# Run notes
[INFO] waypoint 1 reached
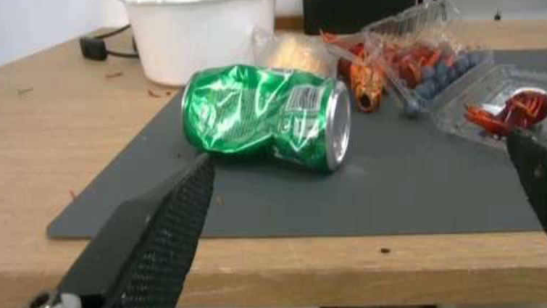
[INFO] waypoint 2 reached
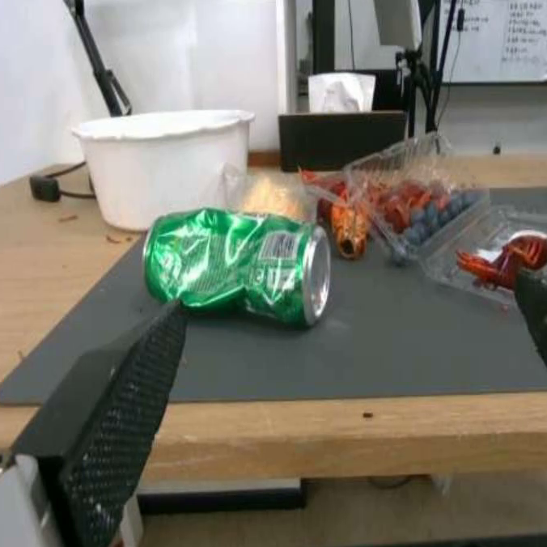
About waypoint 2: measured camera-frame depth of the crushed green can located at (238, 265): 0.30 m.
